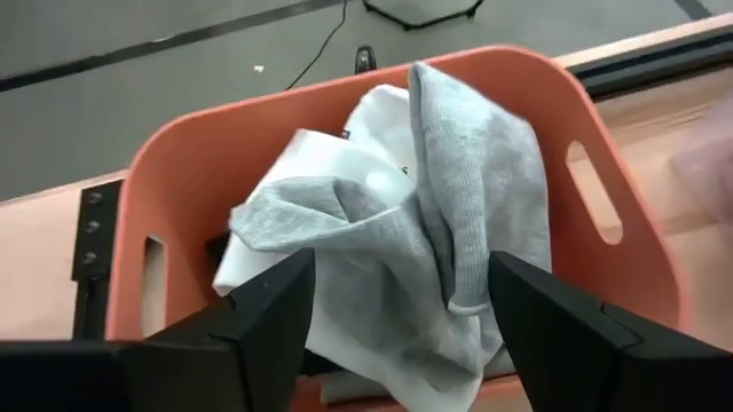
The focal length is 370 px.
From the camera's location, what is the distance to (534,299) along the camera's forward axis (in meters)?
0.079

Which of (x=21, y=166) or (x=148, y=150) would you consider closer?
(x=148, y=150)

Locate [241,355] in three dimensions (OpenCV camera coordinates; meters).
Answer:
(-0.021, 0.025, 0.062)

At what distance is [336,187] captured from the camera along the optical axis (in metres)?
0.141

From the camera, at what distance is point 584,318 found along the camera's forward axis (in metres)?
0.066

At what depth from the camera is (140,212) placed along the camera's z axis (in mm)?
160

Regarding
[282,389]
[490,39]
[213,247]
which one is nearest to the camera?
[282,389]

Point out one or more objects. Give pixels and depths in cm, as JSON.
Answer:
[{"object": "orange bin", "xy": [172, 172], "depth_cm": 17.4}, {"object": "white cloth", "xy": [309, 172], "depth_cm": 15.4}, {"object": "grey cloth", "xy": [459, 196], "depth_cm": 11.1}]

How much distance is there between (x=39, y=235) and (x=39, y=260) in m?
0.018

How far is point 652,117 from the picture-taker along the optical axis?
0.768 feet

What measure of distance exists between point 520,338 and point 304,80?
1359 mm

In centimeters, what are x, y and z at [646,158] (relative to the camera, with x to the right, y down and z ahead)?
(17.0, -3.1, 22.6)

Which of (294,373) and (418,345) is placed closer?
(294,373)

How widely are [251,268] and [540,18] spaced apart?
5.011ft

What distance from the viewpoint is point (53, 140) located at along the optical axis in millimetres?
1354

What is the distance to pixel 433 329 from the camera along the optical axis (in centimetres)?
12.8

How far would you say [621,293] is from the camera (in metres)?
0.144
